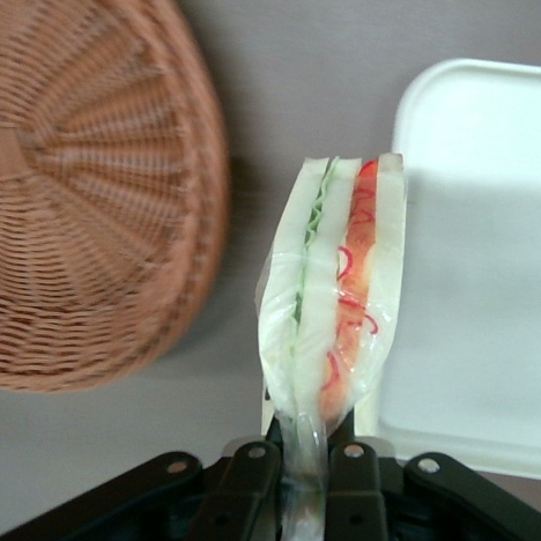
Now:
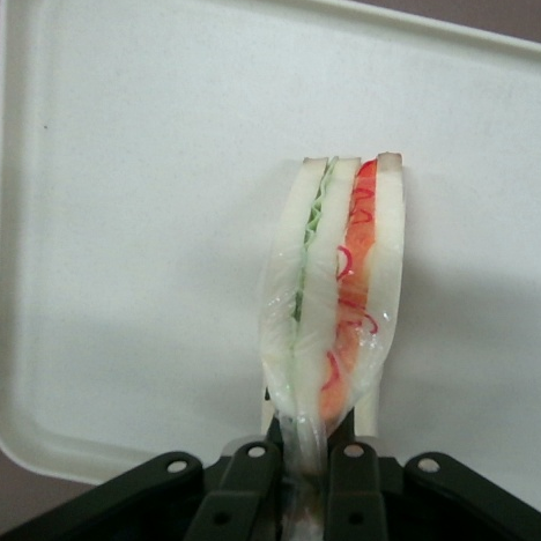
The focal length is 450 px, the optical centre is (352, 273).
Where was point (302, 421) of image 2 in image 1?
moved
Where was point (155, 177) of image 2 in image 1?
[500, 233]
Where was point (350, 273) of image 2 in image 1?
moved
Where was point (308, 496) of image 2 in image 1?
moved
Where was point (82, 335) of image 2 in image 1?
[426, 356]
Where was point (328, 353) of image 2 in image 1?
moved
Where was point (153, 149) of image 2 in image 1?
[500, 212]
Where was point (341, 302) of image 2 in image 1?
moved
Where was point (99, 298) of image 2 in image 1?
[443, 328]
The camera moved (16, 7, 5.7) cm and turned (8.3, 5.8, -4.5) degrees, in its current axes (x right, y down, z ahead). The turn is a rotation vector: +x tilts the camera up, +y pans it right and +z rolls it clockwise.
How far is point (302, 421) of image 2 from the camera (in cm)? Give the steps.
In image 1: it moved, so can't triangulate
Estimated depth ≈ 12.9 cm
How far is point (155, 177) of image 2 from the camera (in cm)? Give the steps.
In image 1: (500, 233)
Lens distortion: small
With the camera's turn undone = (500, 233) rotated by (-8.3, -5.8, 4.5) degrees = (451, 308)
Disparity in x = 451 - 155 = 296 px
Pixels from centre = 451 - 352 = 99 px
Depth = (focal length × move right - pixels from centre × move ahead) / disparity = (450 × 16 - 99 × 5.7) / 296 = (7200 - 564.3) / 296 = 6635.7 / 296 = 22.4 cm
